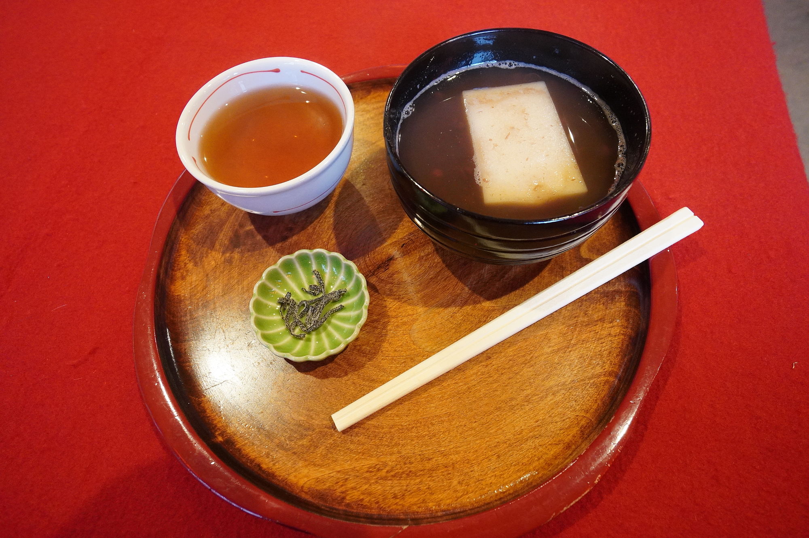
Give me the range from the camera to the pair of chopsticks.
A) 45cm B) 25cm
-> B
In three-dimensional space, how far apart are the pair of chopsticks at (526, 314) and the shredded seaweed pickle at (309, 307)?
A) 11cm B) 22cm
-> A
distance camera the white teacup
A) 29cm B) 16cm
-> A
